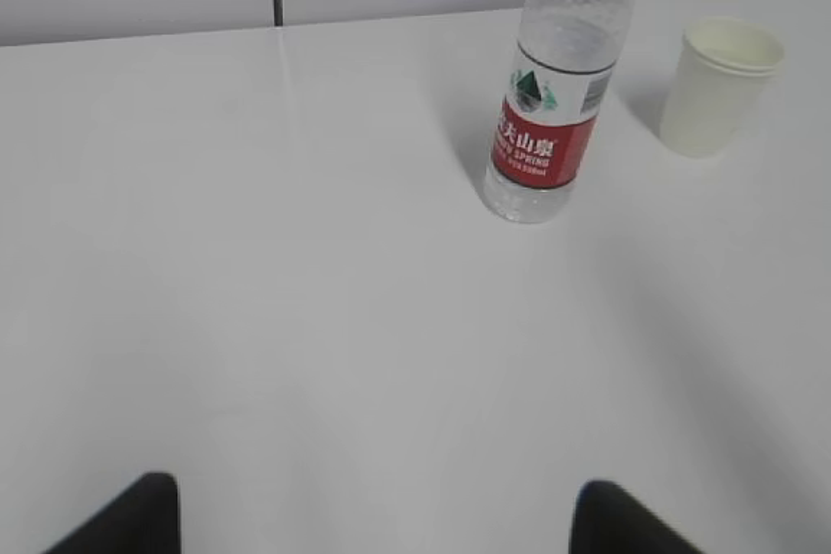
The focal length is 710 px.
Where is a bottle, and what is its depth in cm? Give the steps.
Position in the image: (546, 121)
Endpoints: (505, 95), (597, 116)
Apparent span = √((597 - 505)² + (116 - 95)²) = 94 px
True span ≈ 5.7 cm
Depth = focal length · true span / apparent span = 710 · 5.7 / 94 = 43.1 cm
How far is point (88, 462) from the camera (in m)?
0.370
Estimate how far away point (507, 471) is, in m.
0.375
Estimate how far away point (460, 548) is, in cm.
34.6
